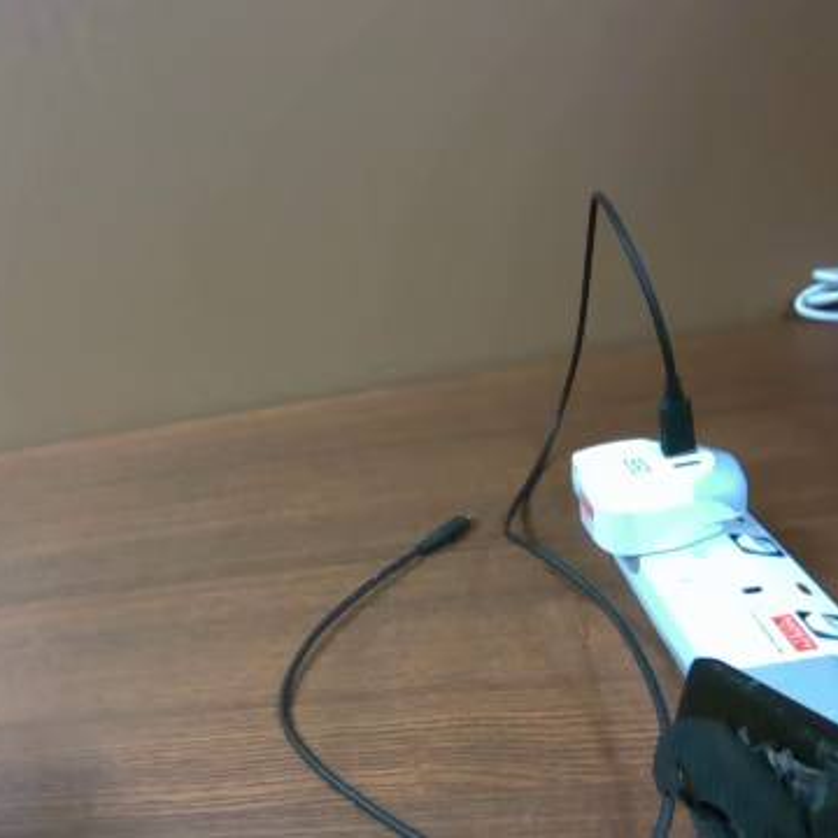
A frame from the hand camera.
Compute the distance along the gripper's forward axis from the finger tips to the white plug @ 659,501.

To be level with the white plug @ 659,501, the gripper must still advance 21.4 centimetres.

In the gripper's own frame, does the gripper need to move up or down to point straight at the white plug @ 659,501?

In the end effector's frame, the vertical direction toward the white plug @ 659,501 is down.

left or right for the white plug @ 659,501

To bring the tool in line with the white plug @ 659,501, nudge it right.

